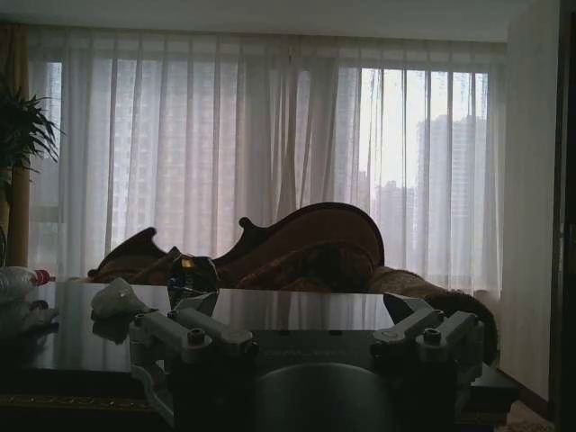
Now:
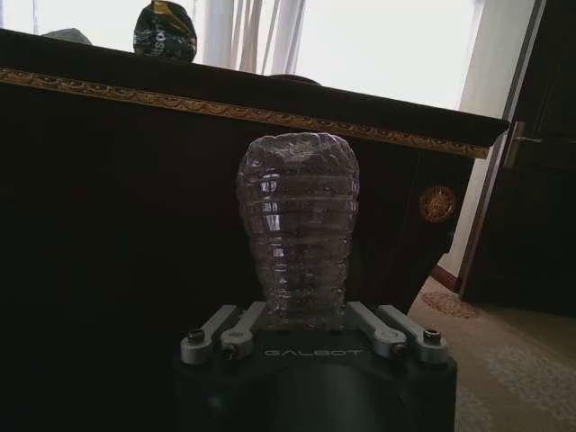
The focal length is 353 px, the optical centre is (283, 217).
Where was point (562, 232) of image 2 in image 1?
out of view
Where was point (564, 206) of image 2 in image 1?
out of view
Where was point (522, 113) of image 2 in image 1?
[575, 219]
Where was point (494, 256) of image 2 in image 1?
out of view
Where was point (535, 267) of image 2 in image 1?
out of view
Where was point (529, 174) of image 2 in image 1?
out of view
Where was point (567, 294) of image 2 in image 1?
out of view
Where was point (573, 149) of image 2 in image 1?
out of view
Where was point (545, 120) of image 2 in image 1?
out of view
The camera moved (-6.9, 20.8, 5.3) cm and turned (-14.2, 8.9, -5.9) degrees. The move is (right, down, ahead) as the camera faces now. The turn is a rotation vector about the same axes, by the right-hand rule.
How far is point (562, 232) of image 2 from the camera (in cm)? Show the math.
In image 1: out of view, so can't triangulate
Estimated depth: about 174.1 cm
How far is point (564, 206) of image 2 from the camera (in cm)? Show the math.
In image 1: out of view, so can't triangulate
Estimated depth: about 170.1 cm
